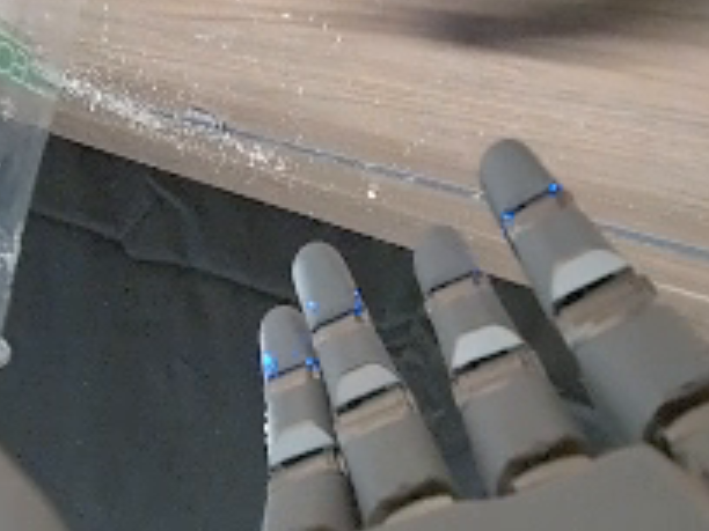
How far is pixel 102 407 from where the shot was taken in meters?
0.870

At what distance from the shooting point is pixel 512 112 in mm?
262

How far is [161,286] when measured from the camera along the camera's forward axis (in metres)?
0.861

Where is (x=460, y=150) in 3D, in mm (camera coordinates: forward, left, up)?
(327, -42, 42)

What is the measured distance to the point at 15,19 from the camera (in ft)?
0.642

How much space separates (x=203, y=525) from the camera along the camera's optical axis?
0.757 m

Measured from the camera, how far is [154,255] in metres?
0.878

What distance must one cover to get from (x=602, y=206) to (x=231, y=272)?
0.536 m

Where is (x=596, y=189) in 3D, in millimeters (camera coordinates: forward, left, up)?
(309, -91, 26)

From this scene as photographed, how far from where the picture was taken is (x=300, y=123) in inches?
15.52

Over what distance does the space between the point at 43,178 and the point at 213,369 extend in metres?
0.410

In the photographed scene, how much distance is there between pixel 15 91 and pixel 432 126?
0.166 metres

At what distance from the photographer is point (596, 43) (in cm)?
19.4

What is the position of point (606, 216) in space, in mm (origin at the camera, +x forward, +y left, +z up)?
(344, -106, 18)

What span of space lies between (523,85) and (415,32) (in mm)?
35

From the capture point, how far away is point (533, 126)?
0.882ft
